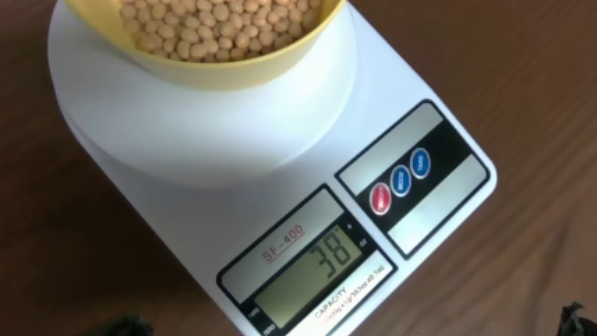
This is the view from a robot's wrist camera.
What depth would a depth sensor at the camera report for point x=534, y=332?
22.0 cm
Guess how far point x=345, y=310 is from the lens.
20.7 cm
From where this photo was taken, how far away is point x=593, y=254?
23.3 cm
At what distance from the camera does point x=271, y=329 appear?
20.2 cm
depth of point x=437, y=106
23.5 cm
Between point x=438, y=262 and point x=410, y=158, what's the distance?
5.7 cm
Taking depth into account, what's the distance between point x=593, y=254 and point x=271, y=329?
18.2 cm
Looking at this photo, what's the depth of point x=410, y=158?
22.7 cm
